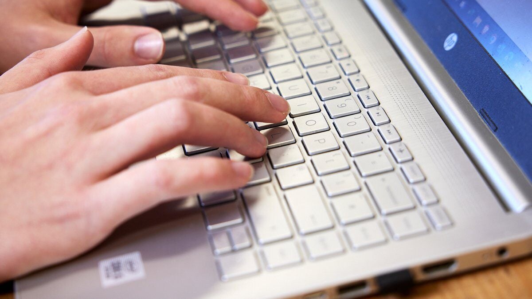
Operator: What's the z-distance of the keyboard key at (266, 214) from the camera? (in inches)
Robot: around 18 inches
